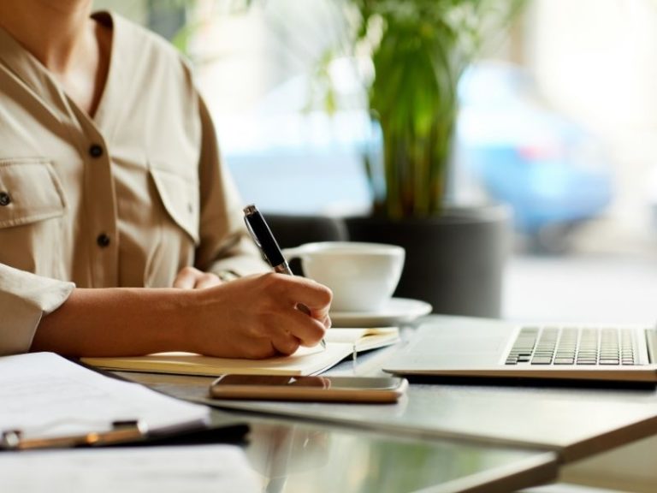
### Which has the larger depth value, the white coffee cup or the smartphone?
The white coffee cup.

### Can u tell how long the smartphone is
0.14 meters.

